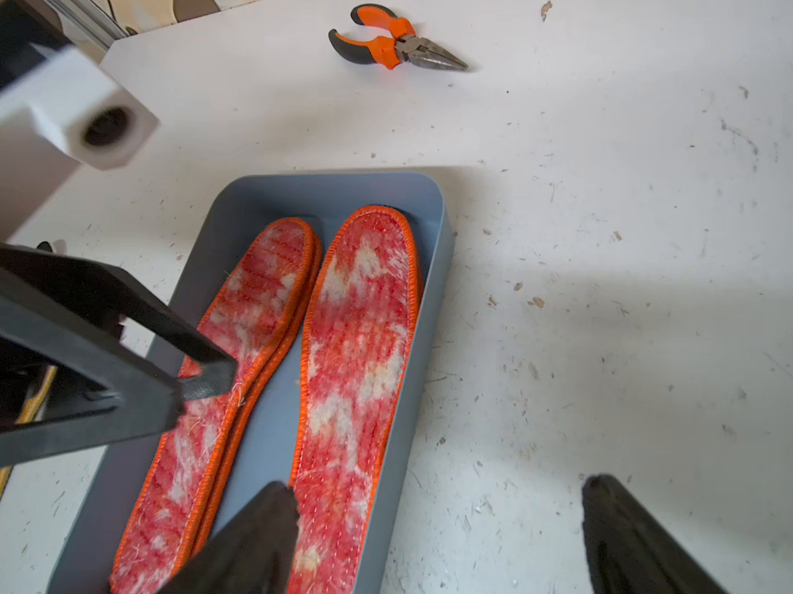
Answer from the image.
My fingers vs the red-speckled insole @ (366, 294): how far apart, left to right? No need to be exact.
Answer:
Left: 4 cm.
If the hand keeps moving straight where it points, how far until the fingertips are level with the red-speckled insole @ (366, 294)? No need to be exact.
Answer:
14 cm.
